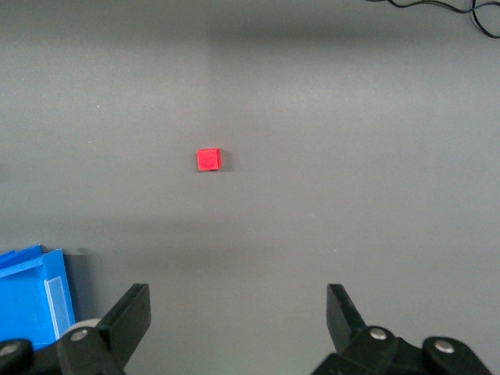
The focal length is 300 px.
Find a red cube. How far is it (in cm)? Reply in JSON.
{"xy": [208, 160], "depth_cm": 56.1}
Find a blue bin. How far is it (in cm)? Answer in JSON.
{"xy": [35, 297], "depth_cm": 63.3}
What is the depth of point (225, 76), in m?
0.56
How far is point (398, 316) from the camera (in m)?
0.62
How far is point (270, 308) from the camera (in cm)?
62.9
